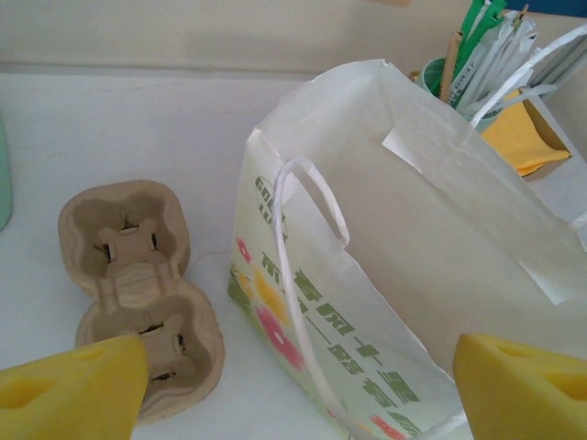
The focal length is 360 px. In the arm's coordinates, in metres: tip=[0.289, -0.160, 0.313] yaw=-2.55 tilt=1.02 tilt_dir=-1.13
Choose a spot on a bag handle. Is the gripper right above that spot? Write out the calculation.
Bag handle: pixel (516, 78)
Going straight down, the gripper lands at: (224, 416)
Gap right in the picture ≈ 0.130 m
Gap up in the picture ≈ 0.155 m
Picture right, in the arm's axes = (cos(yaw), sin(yaw)) = (cos(-2.55), sin(-2.55)) = (-0.830, -0.558)
Picture up, in the arm's axes = (-sin(yaw), cos(yaw)) = (0.558, -0.830)
Move = gap right * picture right + gap up * picture up = 0.130 * (-0.830, -0.558) + 0.155 * (0.558, -0.830) = (-0.021, -0.201) m
New position = tip + move = (0.289, -0.160) + (-0.021, -0.201) = (0.268, -0.361) m
Distance to move = sqrt((-0.021)^2 + (-0.201)^2) = 0.202 m
Lined up (within 0.02 m)? 0.202 >= 0.02, so no
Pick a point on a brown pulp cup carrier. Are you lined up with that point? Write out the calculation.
Brown pulp cup carrier: pixel (123, 231)
Going straight down, the gripper lands at: (224, 416)
Gap right in the picture ≈ -0.121 m
Gap up in the picture ≈ 0.163 m
Picture right, in the arm's axes = (cos(yaw), sin(yaw)) = (cos(-2.55), sin(-2.55)) = (-0.830, -0.558)
Picture up, in the arm's axes = (-sin(yaw), cos(yaw)) = (0.558, -0.830)
Move = gap right * picture right + gap up * picture up = -0.121 * (-0.830, -0.558) + 0.163 * (0.558, -0.830) = (0.191, -0.068) m
New position = tip + move = (0.289, -0.160) + (0.191, -0.068) = (0.480, -0.228) m
Distance to move = sqrt(0.191^2 + (-0.068)^2) = 0.203 m
Lined up (within 0.02 m)? 0.203 >= 0.02, so no
